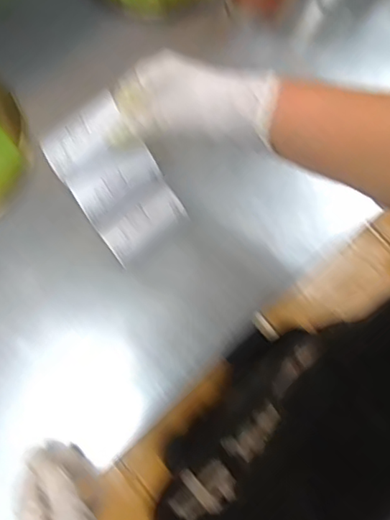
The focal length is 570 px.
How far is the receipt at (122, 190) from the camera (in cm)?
51.4
